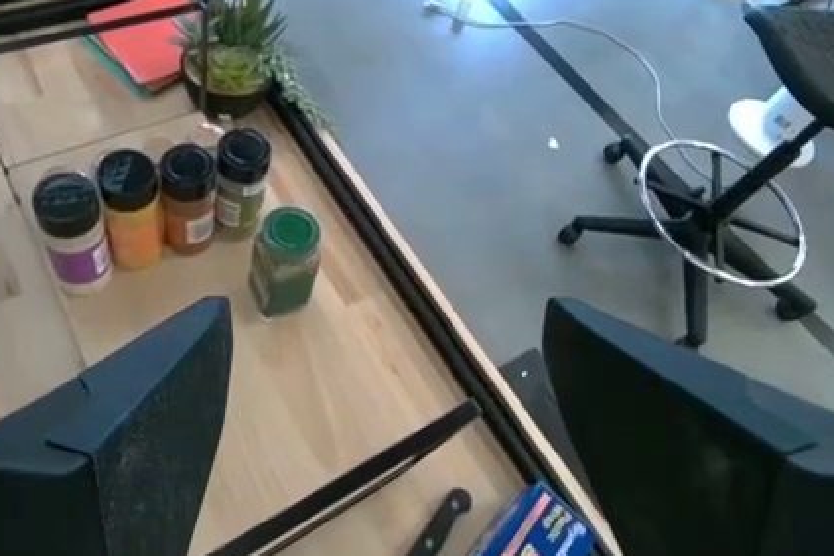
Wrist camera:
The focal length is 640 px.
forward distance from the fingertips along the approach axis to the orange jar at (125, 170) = 36.3 centimetres
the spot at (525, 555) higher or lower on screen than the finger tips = lower
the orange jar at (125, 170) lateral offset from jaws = left: 16.7 centimetres
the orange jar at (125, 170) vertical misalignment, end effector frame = down: 8.3 centimetres
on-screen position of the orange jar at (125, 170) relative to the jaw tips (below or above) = above
